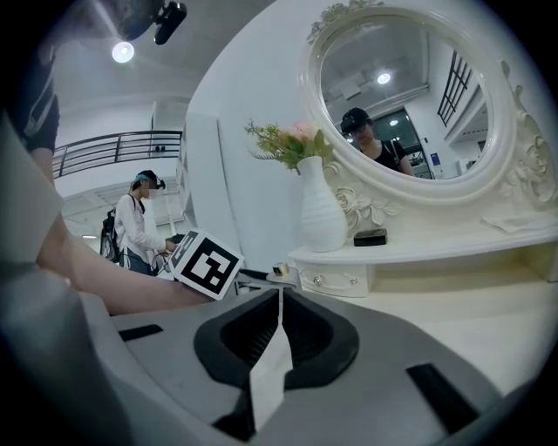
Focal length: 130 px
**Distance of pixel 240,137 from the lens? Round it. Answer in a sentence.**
It's about 26 inches away.

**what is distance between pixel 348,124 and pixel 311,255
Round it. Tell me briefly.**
About 13 inches, straight-line.

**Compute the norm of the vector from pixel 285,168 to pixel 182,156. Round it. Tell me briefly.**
40 inches or so.

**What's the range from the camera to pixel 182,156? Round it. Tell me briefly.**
About 36 inches from the camera.

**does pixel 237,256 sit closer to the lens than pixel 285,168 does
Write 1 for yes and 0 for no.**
1

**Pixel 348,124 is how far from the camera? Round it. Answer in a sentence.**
Pixel 348,124 sits about 11 inches away.

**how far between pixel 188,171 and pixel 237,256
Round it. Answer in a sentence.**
That's roughly 34 inches.

